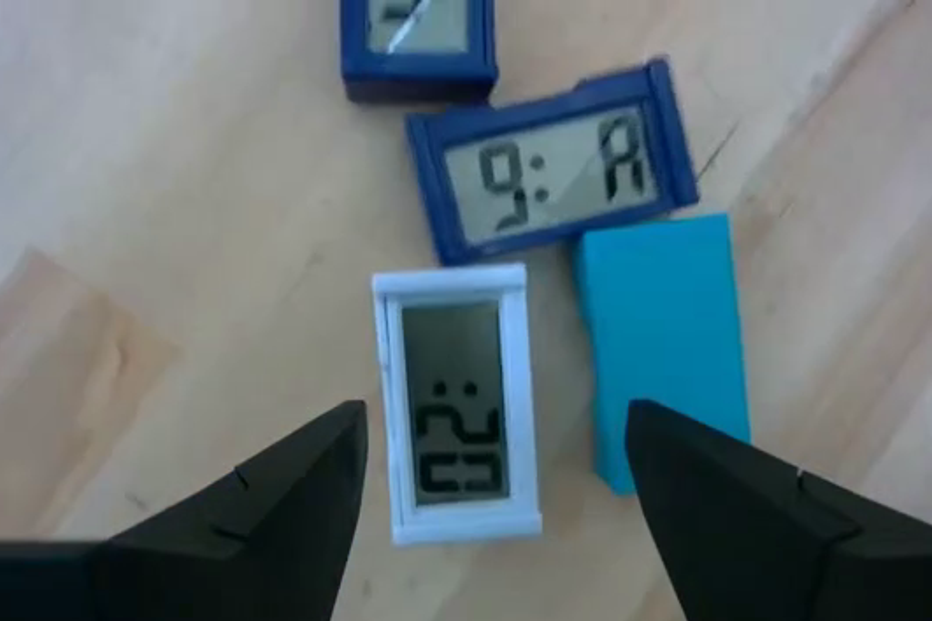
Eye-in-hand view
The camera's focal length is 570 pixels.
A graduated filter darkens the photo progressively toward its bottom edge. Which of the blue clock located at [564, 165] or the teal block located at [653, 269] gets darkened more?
The teal block.
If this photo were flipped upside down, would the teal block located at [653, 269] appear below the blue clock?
No.
